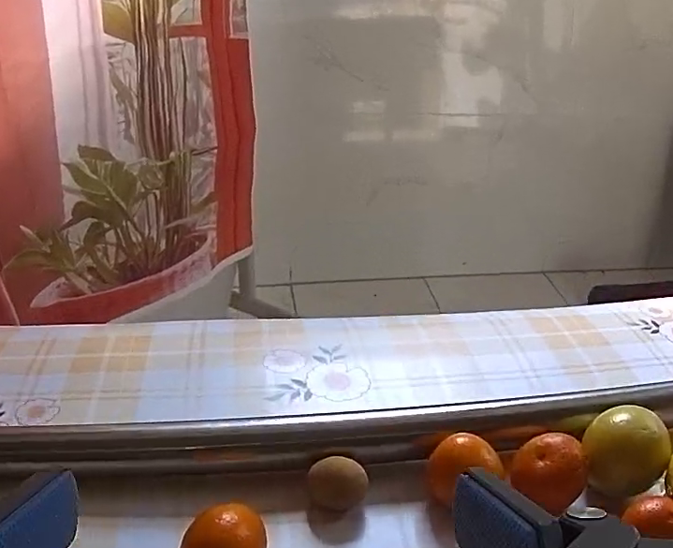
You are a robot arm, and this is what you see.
- How far is the point at (160, 384) away from the small brown fruit at (337, 481)? Roughly is fine.
- ~146mm
- the depth at the lone mandarin at (222, 545)? Roughly is fine.
- ~272mm
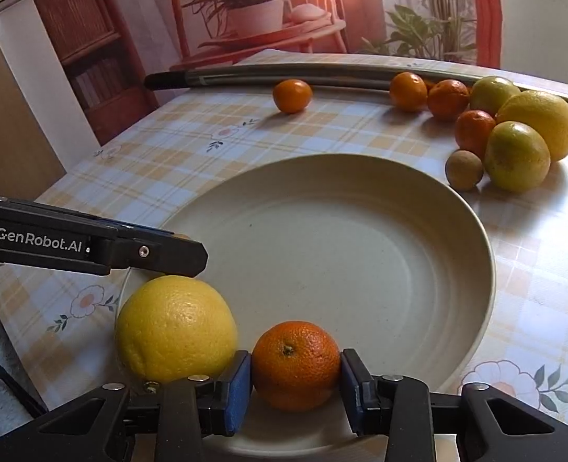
- How far is the lemon at (175, 328) away from the point at (88, 14)? Roughly is fine.
- ~1012mm
- the depth at the point at (283, 180)? Roughly is fine.
- ~271mm
